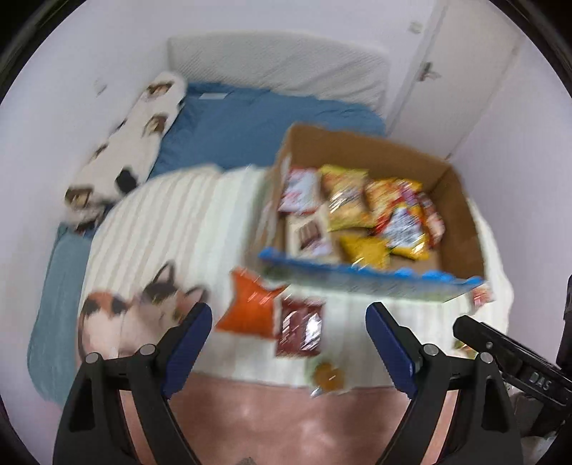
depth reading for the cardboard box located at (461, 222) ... 30.0cm
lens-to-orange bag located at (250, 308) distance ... 27.6cm
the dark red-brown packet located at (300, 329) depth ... 28.8cm
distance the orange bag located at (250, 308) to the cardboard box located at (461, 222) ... 38.1cm
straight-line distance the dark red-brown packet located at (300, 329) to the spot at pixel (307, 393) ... 9.6cm
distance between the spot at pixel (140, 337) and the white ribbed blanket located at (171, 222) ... 19.3cm
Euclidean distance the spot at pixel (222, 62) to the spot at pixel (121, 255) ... 144.9cm
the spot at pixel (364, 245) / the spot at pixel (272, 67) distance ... 143.2cm
